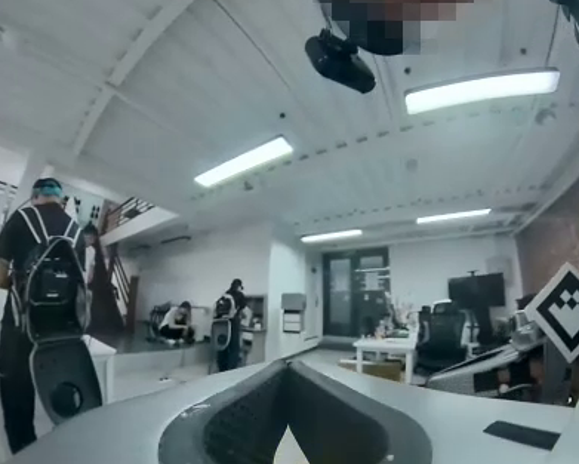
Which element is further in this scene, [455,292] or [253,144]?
[455,292]

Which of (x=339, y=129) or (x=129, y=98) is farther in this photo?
(x=339, y=129)

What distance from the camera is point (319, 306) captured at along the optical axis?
5461 mm

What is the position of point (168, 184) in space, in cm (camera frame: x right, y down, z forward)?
(-187.7, -76.4, 321.1)

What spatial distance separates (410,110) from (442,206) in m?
2.79

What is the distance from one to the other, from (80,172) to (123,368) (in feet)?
8.87

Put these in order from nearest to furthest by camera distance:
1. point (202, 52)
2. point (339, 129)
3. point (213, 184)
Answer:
point (202, 52), point (339, 129), point (213, 184)

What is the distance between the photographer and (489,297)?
11.825 feet

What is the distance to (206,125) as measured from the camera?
2126mm

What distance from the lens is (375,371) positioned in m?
1.97

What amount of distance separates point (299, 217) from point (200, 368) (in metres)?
3.30

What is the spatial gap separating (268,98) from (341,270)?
14.937ft

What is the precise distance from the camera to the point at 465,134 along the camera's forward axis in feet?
6.68

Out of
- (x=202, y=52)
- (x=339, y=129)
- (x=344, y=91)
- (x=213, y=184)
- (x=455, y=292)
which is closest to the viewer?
(x=202, y=52)

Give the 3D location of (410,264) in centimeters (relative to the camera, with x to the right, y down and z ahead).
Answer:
(278.1, 71.1, 475.2)

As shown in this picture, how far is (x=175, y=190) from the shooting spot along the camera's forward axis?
3.38 m

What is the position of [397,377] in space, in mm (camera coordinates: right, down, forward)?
(1109, 1447, 1875)

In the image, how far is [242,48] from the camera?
1.39 m

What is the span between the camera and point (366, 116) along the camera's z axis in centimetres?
202.1

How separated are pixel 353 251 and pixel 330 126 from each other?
3929 millimetres

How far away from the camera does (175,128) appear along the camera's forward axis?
207.4 centimetres

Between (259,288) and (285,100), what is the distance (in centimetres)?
303.4

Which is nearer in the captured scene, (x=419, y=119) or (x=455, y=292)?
(x=419, y=119)
